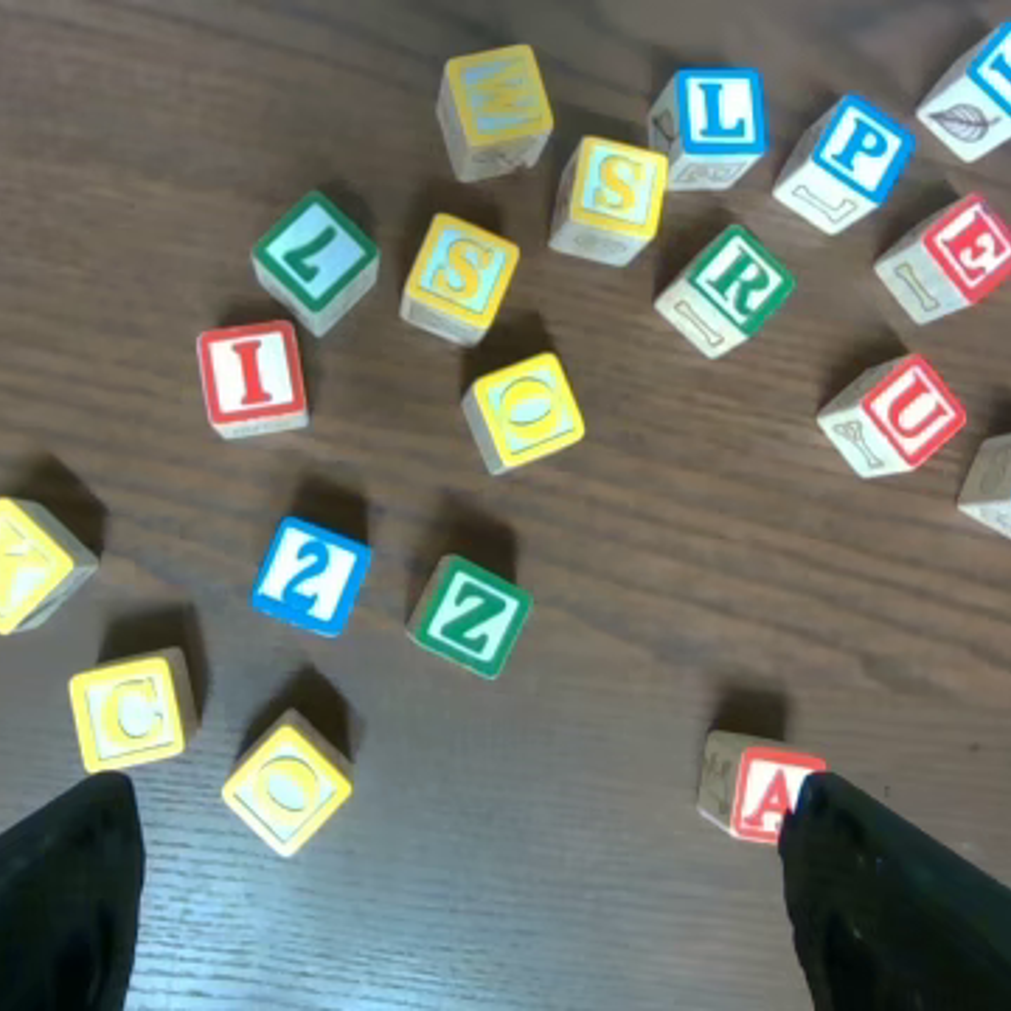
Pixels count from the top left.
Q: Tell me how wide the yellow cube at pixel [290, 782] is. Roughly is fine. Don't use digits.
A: Thirty-three millimetres.
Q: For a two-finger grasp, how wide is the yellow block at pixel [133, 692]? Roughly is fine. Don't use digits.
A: Thirty-three millimetres.
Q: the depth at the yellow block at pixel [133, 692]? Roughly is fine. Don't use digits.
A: Two hundred seventy-two millimetres.
